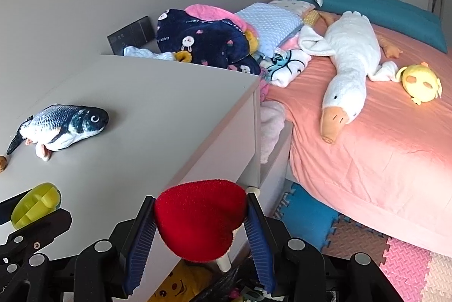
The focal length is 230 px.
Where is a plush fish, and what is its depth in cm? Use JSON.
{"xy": [60, 125], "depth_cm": 29.9}
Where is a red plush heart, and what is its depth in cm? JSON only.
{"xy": [199, 216], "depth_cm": 9.9}
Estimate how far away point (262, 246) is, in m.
0.080
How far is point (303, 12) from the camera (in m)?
1.123
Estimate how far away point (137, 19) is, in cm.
66.4
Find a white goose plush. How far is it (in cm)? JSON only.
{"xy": [349, 41], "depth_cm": 71.2}
